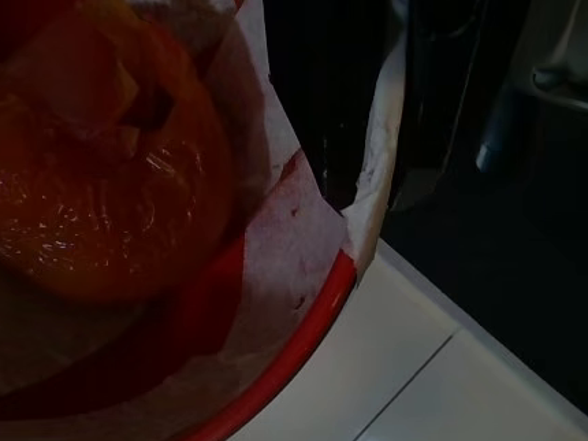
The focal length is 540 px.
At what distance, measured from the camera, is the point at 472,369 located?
0.651 m

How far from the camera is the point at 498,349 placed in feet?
2.113

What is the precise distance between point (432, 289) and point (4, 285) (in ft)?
1.762

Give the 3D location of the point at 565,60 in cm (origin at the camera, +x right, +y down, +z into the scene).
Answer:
(15.7, -9.2, 31.3)

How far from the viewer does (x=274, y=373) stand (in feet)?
0.348

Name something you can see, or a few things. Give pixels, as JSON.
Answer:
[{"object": "red bowl", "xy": [190, 425]}]

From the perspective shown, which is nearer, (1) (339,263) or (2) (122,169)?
(1) (339,263)

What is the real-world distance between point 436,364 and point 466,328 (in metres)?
0.060

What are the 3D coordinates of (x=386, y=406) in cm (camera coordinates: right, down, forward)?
(11.9, 23.9, 67.6)

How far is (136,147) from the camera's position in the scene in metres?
0.172

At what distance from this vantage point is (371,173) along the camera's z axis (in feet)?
0.255

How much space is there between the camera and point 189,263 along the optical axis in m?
0.187

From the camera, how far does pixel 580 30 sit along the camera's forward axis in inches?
11.74

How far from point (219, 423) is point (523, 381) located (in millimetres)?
623

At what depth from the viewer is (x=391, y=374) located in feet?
2.207

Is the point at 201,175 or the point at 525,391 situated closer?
the point at 201,175

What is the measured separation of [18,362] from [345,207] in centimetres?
15.3
